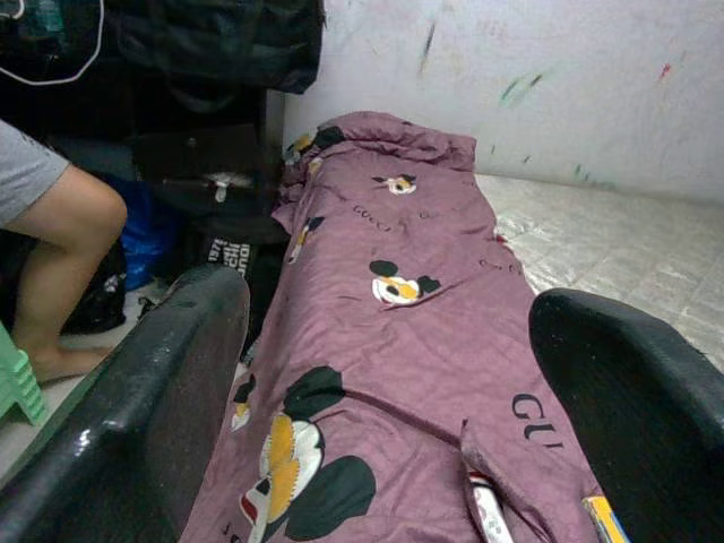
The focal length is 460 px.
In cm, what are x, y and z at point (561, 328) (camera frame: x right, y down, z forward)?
(3.8, 1.1, 9.0)

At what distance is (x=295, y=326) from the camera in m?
0.699

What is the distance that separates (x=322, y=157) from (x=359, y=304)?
0.653 metres

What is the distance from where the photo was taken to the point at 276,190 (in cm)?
125.1

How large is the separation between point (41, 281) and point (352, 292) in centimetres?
57.8

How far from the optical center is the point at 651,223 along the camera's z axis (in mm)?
1306

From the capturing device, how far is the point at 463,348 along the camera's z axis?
2.168ft

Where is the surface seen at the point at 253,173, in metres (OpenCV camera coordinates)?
(-0.260, -0.227, 1.070)

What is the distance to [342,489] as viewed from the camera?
0.452 meters

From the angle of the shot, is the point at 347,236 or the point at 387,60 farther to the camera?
the point at 387,60

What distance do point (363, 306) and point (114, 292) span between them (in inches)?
29.64

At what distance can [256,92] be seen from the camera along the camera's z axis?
96.6 centimetres

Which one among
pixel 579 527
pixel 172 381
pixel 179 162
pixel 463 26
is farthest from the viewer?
pixel 463 26

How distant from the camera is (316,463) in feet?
1.608

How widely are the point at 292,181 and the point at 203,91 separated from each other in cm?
43.1

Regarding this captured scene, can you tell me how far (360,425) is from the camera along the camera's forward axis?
1.699 feet

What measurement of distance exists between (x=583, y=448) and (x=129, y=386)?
0.077m

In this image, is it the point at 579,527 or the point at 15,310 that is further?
the point at 15,310

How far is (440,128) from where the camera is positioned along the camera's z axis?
1.381 m

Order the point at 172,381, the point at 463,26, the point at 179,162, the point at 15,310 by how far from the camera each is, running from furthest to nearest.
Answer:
the point at 463,26
the point at 179,162
the point at 15,310
the point at 172,381

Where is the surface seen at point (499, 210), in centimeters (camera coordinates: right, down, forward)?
(34.9, -15.8, 120.1)

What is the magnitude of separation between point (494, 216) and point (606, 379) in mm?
1056

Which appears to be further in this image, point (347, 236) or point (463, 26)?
point (463, 26)
